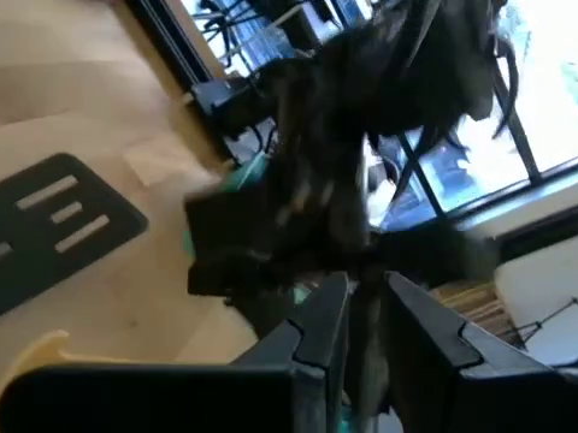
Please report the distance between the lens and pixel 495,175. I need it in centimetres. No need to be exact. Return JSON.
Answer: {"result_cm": 331}
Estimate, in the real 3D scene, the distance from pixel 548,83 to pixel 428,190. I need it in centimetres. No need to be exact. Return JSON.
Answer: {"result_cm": 130}
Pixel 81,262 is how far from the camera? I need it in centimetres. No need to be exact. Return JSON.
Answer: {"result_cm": 30}
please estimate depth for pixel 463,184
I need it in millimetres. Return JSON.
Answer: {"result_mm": 3441}
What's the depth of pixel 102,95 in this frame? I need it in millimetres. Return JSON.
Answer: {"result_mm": 437}
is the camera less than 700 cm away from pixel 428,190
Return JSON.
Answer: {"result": true}
